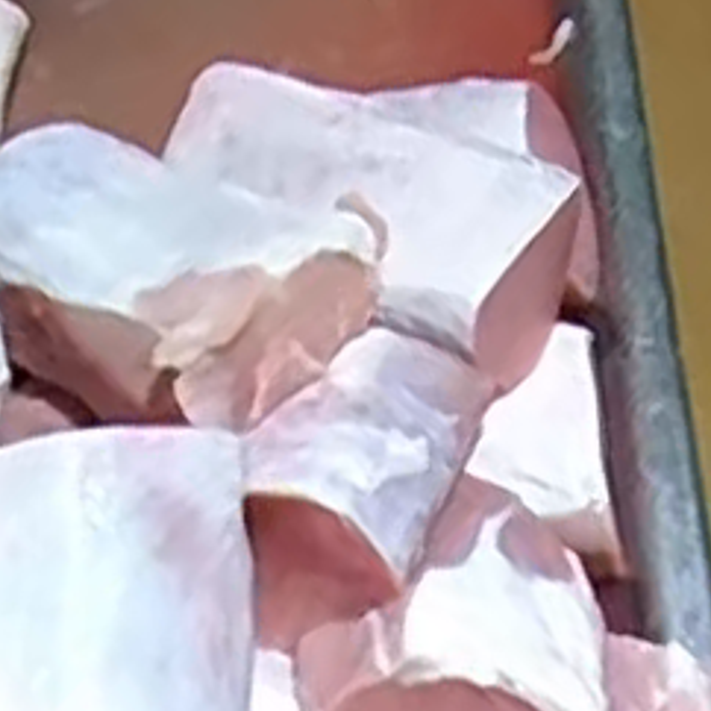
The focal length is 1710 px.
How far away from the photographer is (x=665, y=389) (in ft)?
2.452

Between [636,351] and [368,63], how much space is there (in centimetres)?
27.5

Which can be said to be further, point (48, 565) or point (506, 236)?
point (506, 236)

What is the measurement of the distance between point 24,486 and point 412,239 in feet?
0.719

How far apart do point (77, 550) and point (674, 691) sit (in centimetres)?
20.3

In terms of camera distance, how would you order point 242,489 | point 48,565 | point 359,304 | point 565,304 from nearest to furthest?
point 48,565, point 242,489, point 359,304, point 565,304

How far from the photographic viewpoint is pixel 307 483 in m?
0.588

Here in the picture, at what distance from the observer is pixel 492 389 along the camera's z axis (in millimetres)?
687

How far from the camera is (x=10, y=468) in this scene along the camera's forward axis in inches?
22.10

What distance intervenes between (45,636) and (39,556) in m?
0.027

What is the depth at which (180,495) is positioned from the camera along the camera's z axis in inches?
22.55

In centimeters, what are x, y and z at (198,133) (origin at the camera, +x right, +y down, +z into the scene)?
(-7.0, -10.0, 77.6)

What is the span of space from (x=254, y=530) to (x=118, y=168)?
18.1 cm

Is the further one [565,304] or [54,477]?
[565,304]

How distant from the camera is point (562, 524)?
0.673 metres

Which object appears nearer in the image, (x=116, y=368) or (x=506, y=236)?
(x=116, y=368)

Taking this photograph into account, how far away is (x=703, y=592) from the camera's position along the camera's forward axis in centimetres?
67.8

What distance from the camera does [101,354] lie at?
2.079ft

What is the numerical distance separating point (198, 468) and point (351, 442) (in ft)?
0.191

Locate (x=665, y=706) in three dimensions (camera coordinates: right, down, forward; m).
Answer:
(0.105, 0.119, 0.575)

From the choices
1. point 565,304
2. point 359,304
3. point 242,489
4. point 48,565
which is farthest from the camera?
point 565,304

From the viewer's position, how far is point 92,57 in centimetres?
98.4

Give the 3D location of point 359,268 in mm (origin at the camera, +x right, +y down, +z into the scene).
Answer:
(2, -35, 682)
